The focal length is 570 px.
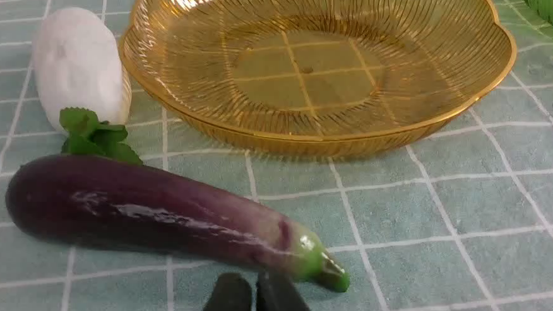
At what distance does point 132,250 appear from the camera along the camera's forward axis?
276 mm

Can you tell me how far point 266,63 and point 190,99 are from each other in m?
0.07

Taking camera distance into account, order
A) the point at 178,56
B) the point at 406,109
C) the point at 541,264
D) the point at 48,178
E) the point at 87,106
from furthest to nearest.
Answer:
the point at 178,56 > the point at 406,109 > the point at 87,106 > the point at 541,264 > the point at 48,178

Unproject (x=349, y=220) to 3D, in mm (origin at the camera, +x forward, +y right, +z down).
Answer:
(297, 38, 34)

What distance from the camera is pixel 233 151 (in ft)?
1.11

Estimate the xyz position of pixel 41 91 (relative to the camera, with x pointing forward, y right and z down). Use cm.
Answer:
(32.3, -13.5, -3.7)

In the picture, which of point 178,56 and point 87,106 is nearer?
point 87,106

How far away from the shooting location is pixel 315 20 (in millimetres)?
458

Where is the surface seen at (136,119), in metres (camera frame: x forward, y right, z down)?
(0.361, -0.090, -0.023)

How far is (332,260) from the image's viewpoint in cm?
26.2

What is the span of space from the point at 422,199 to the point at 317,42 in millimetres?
174

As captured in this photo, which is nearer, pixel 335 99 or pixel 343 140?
pixel 343 140

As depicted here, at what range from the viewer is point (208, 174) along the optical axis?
12.69 inches

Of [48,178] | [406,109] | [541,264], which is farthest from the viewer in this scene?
[406,109]

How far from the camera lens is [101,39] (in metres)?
0.34

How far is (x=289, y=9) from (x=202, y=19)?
0.234 ft

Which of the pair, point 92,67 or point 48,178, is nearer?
point 48,178

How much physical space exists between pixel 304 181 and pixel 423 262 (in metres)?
0.08

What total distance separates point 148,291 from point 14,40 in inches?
10.94

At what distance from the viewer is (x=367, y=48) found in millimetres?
431

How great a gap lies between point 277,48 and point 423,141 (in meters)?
0.14

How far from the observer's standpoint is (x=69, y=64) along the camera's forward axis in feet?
1.05

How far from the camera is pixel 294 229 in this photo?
25.5 centimetres
